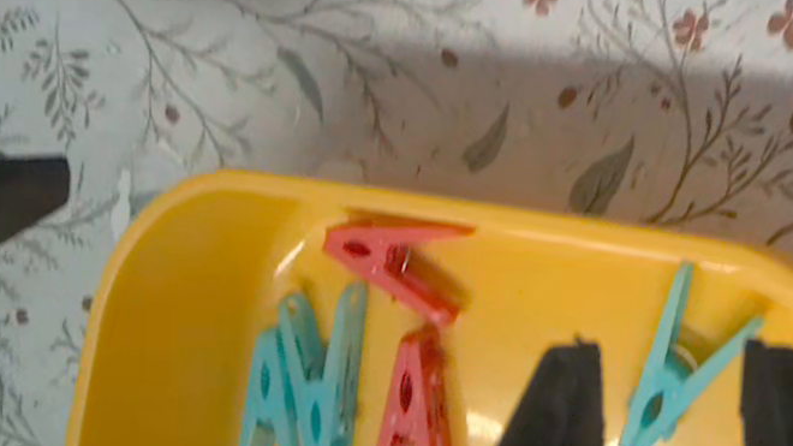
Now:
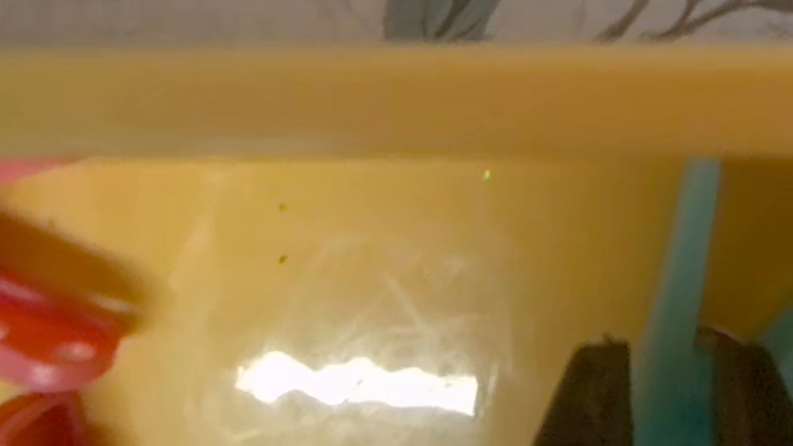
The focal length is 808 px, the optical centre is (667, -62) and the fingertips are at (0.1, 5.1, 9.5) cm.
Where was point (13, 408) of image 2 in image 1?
[419, 331]
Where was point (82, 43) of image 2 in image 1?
[457, 190]
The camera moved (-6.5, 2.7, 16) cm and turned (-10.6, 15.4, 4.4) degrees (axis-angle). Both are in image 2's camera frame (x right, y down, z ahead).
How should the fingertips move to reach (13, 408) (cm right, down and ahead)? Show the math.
Match in image 1: (419, 331)
Lens distortion: small
Without the rotation = (419, 331) rotated by (10.6, -15.4, -4.4) degrees = (212, 220)
Parallax in x = 212 - 13 = 199 px
Pixels from centre = 212 - 667 = -455 px
Depth = (focal length * move right - pixels from centre * move ahead) / parallax = (808 * (-6.5) - (-455) * 16) / 199 = (-5252 - (-7280)) / 199 = 2028 / 199 = 10.2 cm
Right of the camera ~ -8.3 cm
Down from the camera ~ 5.6 cm
Offset = (right, down, depth) - fingertips = (-8.3, 5.6, 10.2) - (0.1, 5.1, 9.5) = (-8.4, 0.5, 0.7) cm
Between the fingers? no
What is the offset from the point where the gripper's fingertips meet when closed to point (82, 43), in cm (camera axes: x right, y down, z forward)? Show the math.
Match in image 1: (457, 190)
Lens distortion: small
Without the rotation = (457, 190) rotated by (10.6, -15.4, -4.4) degrees = (233, 76)
Parallax in x = 233 - 82 = 151 px
Pixels from centre = 233 - 667 = -434 px
Depth = (focal length * move right - pixels from centre * move ahead) / parallax = (808 * (-6.5) - (-434) * 16) / 151 = (-5252 - (-6944)) / 151 = 1692 / 151 = 11.2 cm
Right of the camera = (x - centre x) * depth / focal length = (82 - 667) * 11.2 / 808 = -8.1 cm
Down from the camera = (y - centre y) * depth / focal length = (43 - (-62)) * 11.2 / 808 = 1.5 cm
Offset = (right, down, depth) - fingertips = (-8.1, 1.5, 11.2) - (0.1, 5.1, 9.5) = (-8.2, -3.6, 1.7) cm
Between the fingers? no
